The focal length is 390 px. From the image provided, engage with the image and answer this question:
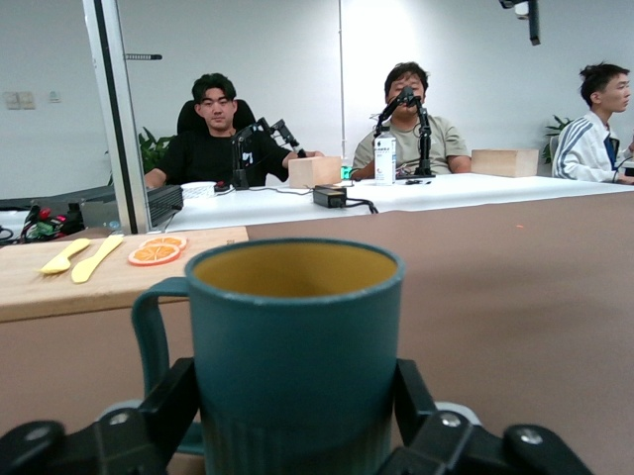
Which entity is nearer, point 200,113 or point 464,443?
point 464,443

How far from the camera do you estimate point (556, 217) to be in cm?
67.3

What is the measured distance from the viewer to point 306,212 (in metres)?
0.82

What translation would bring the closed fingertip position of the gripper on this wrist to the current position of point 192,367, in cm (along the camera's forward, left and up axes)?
(-1.8, 3.8, 1.4)

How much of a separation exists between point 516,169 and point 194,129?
55.59 inches

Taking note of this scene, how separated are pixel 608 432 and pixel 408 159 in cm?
173.6

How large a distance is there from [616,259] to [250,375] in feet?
1.59

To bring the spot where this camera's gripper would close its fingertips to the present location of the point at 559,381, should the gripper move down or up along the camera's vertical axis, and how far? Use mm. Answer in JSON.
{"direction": "down", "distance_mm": 20}

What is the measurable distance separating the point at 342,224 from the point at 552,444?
0.57 m

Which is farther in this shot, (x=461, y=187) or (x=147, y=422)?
(x=461, y=187)

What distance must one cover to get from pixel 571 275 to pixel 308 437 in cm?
38.0

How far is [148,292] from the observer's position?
148mm

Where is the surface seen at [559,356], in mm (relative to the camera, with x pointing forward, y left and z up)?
(249, -157, -75)

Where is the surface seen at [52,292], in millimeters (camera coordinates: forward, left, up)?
(348, 244, -46)

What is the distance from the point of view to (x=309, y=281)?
174mm

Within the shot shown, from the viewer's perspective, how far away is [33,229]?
0.66 m

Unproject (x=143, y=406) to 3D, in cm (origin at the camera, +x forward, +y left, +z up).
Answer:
(11.8, 5.5, -5.1)

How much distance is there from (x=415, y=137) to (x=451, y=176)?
47.8 centimetres

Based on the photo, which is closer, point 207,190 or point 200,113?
point 207,190

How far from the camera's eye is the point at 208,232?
1.844 ft

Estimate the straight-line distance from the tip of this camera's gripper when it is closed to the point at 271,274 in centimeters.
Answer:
4.9

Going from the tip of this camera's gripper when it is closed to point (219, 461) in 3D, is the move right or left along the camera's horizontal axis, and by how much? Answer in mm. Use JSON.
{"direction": "left", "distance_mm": 23}

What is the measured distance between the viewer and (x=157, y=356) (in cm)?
15.5

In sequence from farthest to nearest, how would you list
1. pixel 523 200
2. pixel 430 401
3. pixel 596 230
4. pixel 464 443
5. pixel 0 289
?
1. pixel 523 200
2. pixel 596 230
3. pixel 0 289
4. pixel 430 401
5. pixel 464 443

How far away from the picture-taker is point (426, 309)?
1.068 ft

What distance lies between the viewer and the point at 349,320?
11.3 cm

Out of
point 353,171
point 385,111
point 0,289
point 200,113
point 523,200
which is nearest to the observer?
point 0,289
